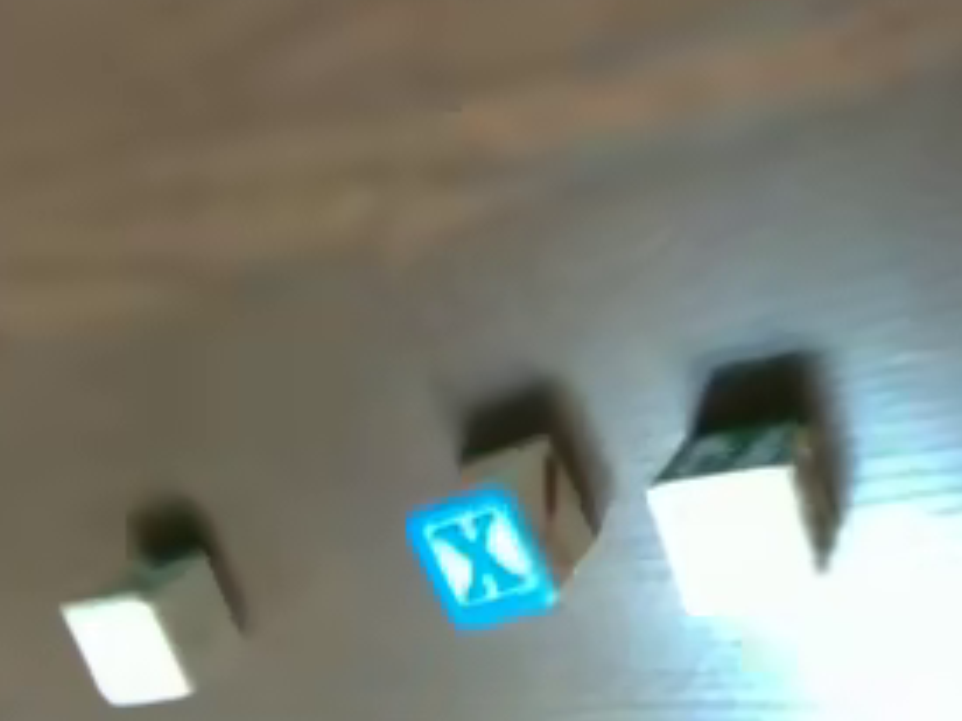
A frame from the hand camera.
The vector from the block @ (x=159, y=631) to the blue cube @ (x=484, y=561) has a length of 11.2 centimeters.
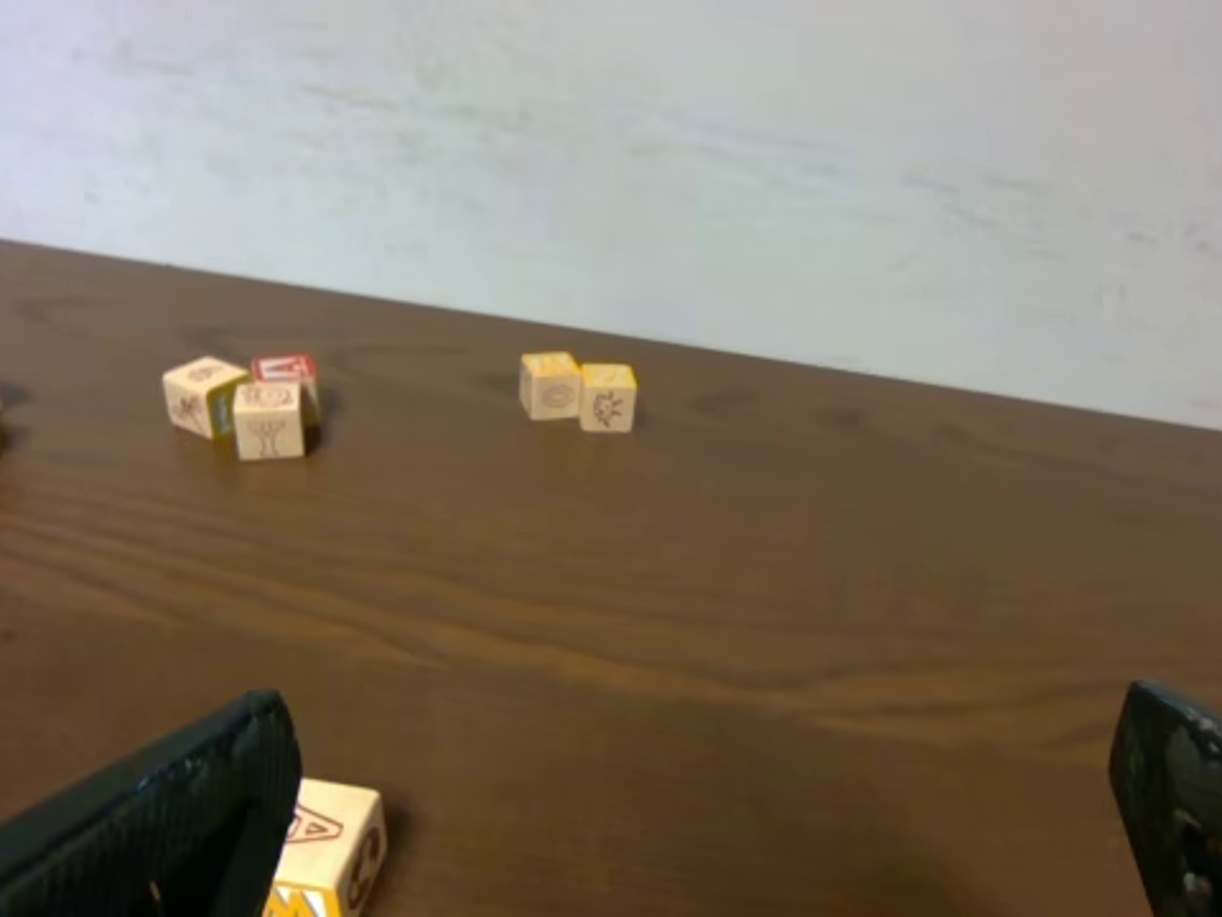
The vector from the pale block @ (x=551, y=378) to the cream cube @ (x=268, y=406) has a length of 14.6 centimeters.
